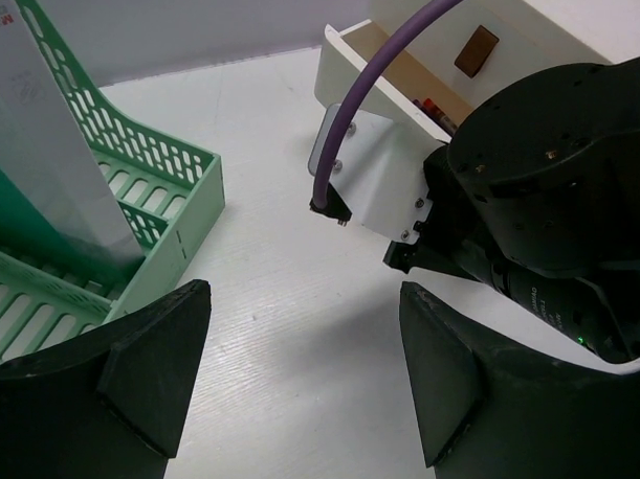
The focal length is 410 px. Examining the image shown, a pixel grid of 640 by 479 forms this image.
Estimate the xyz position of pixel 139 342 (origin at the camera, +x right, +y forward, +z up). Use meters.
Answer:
(-0.041, 0.092, -0.023)

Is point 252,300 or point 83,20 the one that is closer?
point 252,300

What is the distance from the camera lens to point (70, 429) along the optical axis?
67 mm

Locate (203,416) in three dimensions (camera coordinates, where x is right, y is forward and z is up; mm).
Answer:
(-103, 361, -158)

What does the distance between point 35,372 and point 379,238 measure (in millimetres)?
424

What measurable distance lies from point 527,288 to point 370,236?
290 mm

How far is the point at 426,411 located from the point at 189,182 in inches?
15.51

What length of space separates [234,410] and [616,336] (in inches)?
12.05

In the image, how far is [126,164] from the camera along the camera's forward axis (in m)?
0.459

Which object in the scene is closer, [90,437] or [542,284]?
[90,437]

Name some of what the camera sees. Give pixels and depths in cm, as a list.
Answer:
- organizer (148,187): 45.2 cm

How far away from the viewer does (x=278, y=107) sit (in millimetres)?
541

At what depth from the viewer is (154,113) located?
0.506m

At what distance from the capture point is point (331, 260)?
450 millimetres

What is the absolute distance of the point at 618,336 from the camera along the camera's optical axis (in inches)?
6.31

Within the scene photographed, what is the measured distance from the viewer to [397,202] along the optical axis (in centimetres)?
22.1

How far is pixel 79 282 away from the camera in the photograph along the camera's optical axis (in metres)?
0.388

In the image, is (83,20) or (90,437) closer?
(90,437)
